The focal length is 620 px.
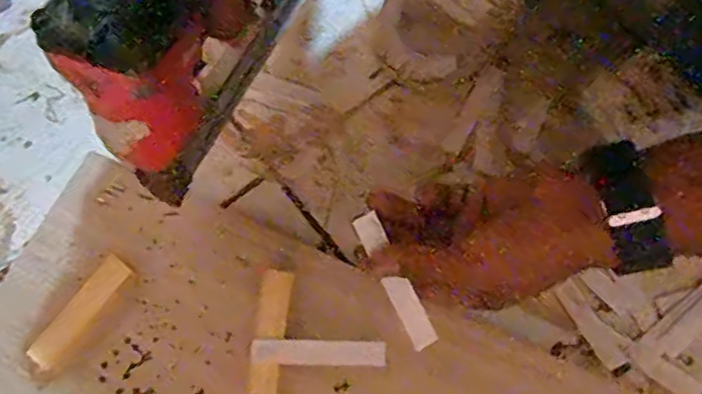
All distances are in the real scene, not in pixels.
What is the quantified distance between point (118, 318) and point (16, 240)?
0.113 meters

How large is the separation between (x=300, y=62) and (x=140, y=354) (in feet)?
0.821

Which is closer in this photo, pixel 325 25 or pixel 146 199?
pixel 146 199

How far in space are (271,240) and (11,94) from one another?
0.259m

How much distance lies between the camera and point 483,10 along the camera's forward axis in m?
0.434

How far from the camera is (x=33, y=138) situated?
0.485 m

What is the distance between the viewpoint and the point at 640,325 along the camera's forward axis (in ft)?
1.414

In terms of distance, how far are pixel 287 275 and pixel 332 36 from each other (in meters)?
0.205

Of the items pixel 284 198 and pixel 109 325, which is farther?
pixel 284 198

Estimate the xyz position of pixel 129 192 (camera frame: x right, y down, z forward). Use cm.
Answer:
(-15.9, -0.5, 44.4)

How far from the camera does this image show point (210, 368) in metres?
0.407

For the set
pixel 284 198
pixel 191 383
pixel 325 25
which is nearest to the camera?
pixel 191 383

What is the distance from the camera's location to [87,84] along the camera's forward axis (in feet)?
0.935

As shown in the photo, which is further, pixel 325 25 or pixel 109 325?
pixel 325 25

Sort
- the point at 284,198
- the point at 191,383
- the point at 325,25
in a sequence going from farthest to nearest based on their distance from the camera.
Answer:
1. the point at 325,25
2. the point at 284,198
3. the point at 191,383

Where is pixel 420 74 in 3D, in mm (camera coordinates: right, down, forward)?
(52, -94, 462)

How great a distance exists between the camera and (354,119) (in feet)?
1.550

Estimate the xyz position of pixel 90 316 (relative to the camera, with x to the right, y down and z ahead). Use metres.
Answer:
(-0.171, 0.077, 0.413)

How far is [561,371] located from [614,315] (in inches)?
2.12

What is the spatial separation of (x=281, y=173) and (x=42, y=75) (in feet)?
0.730

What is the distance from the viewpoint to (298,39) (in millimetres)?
507

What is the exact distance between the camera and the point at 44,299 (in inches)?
16.51

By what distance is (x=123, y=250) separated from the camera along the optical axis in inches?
16.96
